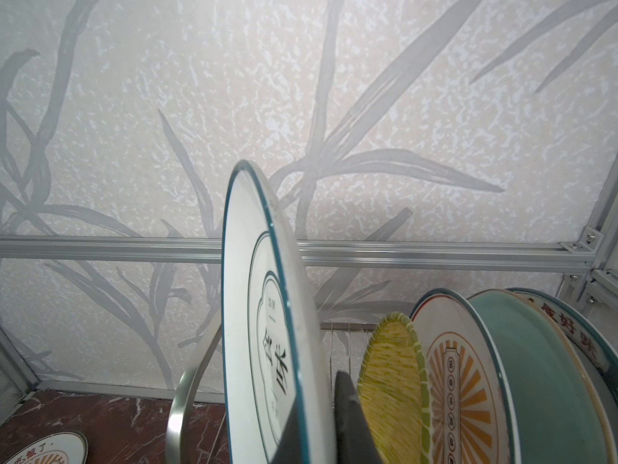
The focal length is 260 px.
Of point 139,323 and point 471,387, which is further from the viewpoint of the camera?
point 139,323

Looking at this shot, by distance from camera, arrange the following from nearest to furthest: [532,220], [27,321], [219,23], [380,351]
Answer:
[380,351] < [219,23] < [532,220] < [27,321]

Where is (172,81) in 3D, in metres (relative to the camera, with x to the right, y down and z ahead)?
(-0.192, -0.198, 0.380)

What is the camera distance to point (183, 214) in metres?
0.470

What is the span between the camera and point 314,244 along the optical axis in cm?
43.7

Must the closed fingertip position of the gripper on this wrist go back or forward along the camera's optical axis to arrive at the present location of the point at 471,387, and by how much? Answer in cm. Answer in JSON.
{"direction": "forward", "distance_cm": 10.7}

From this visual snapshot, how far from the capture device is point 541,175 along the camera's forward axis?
1.157ft

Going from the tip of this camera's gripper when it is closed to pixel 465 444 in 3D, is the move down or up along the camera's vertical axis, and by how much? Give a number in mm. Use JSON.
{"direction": "down", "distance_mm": 104}

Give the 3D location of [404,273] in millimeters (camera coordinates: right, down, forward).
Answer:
(171, 70, 456)

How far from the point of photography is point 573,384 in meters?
0.150

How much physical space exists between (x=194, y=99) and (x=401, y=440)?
45.2 centimetres

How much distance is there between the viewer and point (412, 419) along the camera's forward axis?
201 mm

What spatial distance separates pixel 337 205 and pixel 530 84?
0.288 metres

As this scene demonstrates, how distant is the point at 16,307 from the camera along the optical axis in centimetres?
62.7

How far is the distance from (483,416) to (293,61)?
1.318 ft

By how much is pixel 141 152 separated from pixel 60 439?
0.604 m

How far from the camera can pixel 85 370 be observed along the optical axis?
70.3 centimetres

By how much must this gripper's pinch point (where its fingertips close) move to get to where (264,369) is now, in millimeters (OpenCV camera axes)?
(-33, 34, 79)

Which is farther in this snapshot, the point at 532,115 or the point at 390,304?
the point at 390,304

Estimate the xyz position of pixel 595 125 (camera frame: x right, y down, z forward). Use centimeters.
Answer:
(36.9, -12.9, 31.7)

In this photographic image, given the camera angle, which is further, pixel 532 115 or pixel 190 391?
pixel 532 115

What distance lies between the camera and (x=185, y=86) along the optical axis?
380mm

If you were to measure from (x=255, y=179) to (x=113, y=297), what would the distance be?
2.106 ft

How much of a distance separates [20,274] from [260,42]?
66.9 cm

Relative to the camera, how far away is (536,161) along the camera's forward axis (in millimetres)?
347

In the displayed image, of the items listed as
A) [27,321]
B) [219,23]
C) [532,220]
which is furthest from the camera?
[27,321]

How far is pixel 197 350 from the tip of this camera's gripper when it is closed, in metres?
0.190
